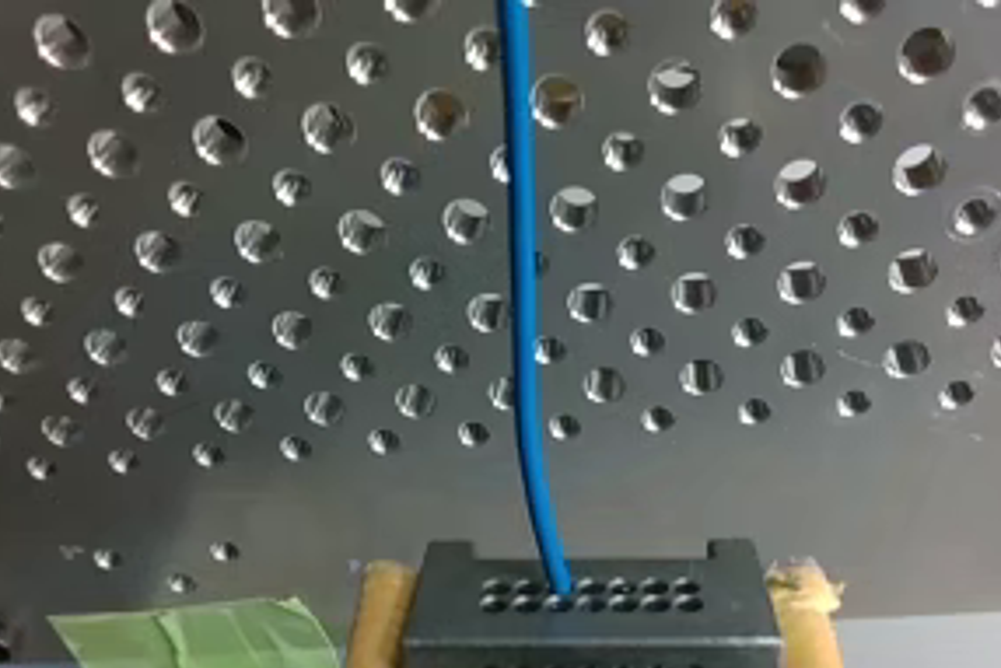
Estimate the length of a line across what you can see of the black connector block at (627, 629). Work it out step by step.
True span ≈ 3.9 cm
Edges: (404, 629), (778, 629)
Span in pixels = 778 − 404 = 374 px
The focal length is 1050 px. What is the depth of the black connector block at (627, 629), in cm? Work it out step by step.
Distance from the camera = focal length × true span / span in pixels = 1050 × 3.9 / 374 = 10.9 cm
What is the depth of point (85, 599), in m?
0.266
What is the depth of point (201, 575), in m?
0.259
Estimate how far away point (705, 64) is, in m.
0.172
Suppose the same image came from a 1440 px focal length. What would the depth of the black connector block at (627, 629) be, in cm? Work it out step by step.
Distance from the camera = focal length × true span / span in pixels = 1440 × 3.9 / 374 = 15.0 cm
